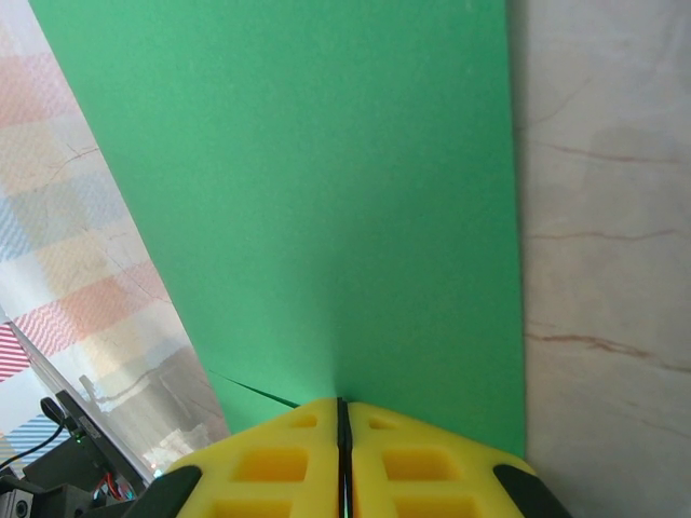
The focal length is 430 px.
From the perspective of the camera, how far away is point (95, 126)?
0.345 ft

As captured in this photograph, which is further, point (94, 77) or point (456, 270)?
point (94, 77)

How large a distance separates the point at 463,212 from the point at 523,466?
0.040 metres

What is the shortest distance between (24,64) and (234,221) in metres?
0.105

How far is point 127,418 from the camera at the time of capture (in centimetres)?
28.9

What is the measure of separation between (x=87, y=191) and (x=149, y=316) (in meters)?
0.049

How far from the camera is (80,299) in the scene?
0.742 feet

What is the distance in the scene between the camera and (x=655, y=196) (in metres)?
0.040

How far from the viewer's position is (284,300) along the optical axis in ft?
0.284

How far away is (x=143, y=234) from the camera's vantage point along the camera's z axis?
0.386 ft

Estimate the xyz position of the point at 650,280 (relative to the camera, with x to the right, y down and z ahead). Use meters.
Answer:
(0.032, 0.002, 0.043)

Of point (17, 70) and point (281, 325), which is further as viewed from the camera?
point (17, 70)

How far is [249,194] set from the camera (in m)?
0.077

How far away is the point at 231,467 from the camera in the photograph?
0.062 m

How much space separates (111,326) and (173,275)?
114 mm

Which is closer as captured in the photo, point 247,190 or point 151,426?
point 247,190

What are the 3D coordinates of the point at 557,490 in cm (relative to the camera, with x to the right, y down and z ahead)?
(3.3, 3.5, 6.4)

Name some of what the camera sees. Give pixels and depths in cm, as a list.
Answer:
- sheet (325, 194): 6.5 cm
